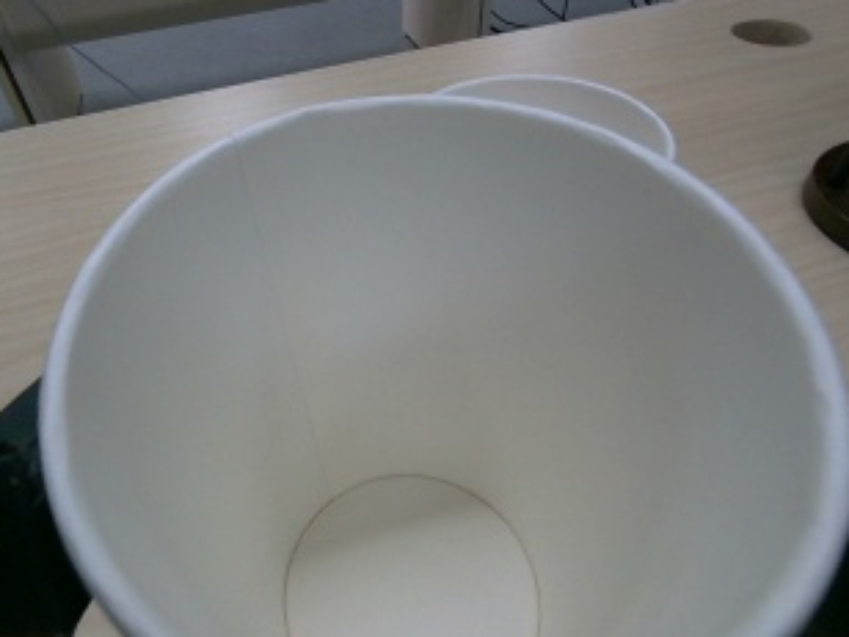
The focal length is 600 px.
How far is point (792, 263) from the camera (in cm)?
25.3
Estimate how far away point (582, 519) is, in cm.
11.2
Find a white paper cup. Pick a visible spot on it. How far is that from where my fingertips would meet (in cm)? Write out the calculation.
Where the fingertips would meet: pixel (395, 357), depth ≈ 11.4 cm
White paper cup: pixel (445, 403), depth ≈ 14.4 cm
Forward = object depth − fingertip depth = 14.4 − 11.4 = 3.0 cm
Right of the fingertips ≈ 1.5 cm
Down from the fingertips ≈ 1.3 cm
Distance = √(forward² + right² + down²) = √(3.0² + 1.5² + 1.3²) = 3.6 cm
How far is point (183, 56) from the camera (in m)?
1.954
